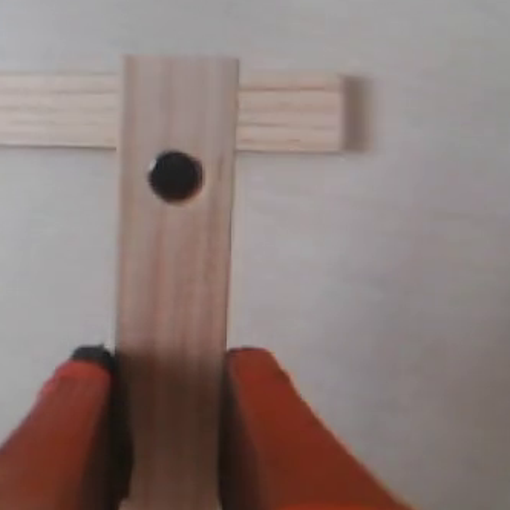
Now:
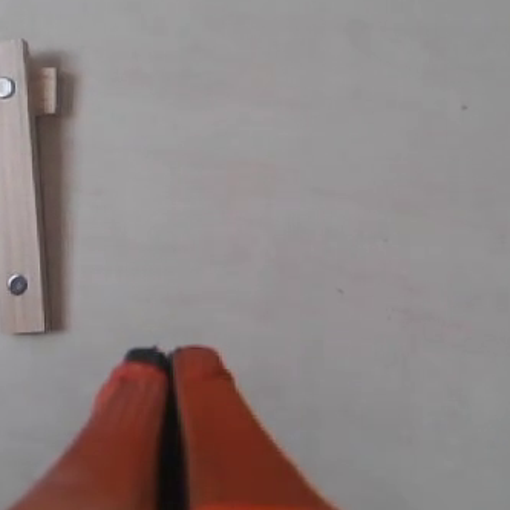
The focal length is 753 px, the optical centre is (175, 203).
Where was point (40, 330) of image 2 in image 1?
hidden
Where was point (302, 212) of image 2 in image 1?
out of view
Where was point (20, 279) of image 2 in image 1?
hidden
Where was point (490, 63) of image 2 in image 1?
out of view
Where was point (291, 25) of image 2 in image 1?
out of view
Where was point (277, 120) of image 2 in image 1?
out of view
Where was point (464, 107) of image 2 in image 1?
out of view
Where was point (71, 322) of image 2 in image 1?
hidden
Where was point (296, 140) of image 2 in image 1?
out of view
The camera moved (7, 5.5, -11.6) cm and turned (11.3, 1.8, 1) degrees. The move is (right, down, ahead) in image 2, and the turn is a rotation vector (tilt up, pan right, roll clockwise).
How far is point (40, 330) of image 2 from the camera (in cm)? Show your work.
Match in image 1: hidden, so can't triangulate
Depth ≈ 27.7 cm
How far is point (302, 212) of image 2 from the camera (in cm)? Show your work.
Match in image 1: out of view, so can't triangulate
Depth ≈ 27.1 cm
